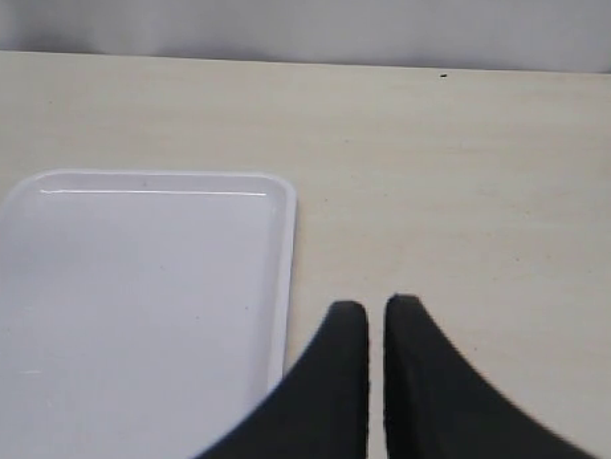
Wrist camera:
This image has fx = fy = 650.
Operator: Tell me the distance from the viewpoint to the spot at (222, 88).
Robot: I'd estimate 582 mm.
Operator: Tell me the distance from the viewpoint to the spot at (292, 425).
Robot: I'd estimate 75 mm.
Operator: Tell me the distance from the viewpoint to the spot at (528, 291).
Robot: I'd estimate 366 mm.
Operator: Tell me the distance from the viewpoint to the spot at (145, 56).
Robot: I'd estimate 638 mm.
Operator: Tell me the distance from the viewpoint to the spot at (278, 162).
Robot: I'd estimate 477 mm.
